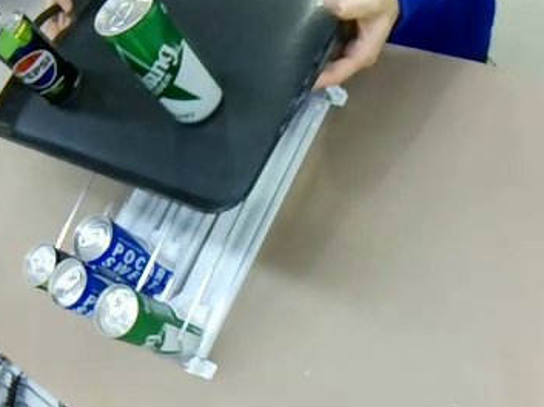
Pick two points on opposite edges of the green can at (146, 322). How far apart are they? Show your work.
Real span: about 4.9 cm
Opposite edges: (136, 345), (158, 300)
Span in pixels = sqrt((158 - 136)^2 + (345 - 300)^2) = 50 px
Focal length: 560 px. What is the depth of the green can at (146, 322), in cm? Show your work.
Distance = focal length * real span / span in pixels = 560 * 4.9 / 50 = 54.9 cm
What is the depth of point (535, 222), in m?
0.548
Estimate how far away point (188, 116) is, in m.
0.495
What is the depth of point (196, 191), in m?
0.474
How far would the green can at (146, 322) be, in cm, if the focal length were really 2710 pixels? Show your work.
Distance = focal length * real span / span in pixels = 2710 * 4.9 / 50 = 265.6 cm
